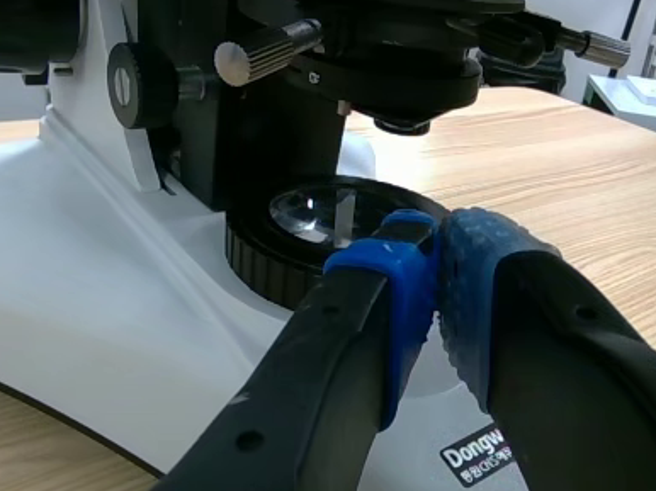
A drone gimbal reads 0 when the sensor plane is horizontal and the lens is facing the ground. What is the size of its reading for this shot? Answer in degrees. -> 62
